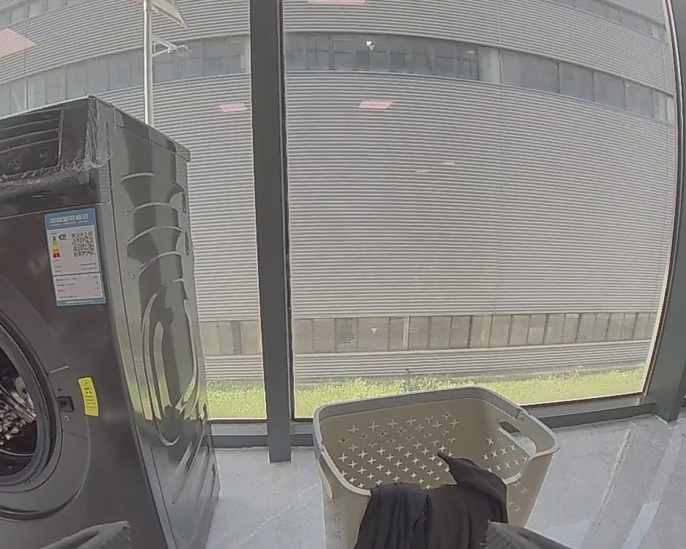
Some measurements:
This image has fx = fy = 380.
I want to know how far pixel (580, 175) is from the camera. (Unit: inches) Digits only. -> 45.3
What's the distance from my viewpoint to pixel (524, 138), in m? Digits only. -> 1.102
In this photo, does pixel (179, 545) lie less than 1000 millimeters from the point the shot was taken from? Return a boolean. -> True
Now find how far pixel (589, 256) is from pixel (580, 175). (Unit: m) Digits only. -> 0.270
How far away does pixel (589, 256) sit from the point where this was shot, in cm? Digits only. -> 120.6
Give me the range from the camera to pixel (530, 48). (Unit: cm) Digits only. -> 105.1
